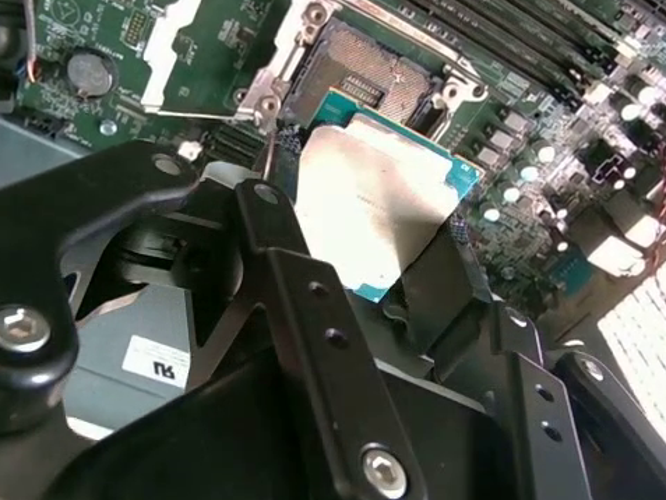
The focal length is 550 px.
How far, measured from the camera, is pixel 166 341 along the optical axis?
217 millimetres

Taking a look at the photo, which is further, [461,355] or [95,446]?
[461,355]

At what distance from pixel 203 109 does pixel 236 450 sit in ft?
0.732

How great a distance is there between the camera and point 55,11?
236 mm

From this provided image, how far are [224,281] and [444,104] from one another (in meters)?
0.179

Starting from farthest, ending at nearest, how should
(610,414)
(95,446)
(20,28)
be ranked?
1. (20,28)
2. (610,414)
3. (95,446)

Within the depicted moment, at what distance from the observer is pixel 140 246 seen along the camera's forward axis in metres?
0.103

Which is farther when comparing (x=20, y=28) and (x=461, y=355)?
(x=20, y=28)

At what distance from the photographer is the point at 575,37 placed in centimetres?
23.8

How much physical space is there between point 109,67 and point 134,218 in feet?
0.610

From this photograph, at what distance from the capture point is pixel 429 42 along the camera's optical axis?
24.1 cm

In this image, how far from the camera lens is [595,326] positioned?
11.51 inches

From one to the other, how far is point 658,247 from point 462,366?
0.205m

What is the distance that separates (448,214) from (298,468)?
0.098 meters

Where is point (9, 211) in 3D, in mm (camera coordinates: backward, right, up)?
(-75, -45, 5)

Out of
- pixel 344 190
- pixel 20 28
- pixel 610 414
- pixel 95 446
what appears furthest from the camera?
pixel 20 28

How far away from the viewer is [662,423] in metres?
0.237

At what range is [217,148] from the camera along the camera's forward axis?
0.270 metres

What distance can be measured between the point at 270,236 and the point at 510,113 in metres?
0.192

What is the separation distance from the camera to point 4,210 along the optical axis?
0.075 meters

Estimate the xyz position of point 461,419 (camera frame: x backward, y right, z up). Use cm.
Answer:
(-8.9, 2.0, -2.7)

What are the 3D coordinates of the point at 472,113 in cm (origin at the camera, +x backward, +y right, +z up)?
(-26.2, 6.6, 6.5)

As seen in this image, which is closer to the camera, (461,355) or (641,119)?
(461,355)
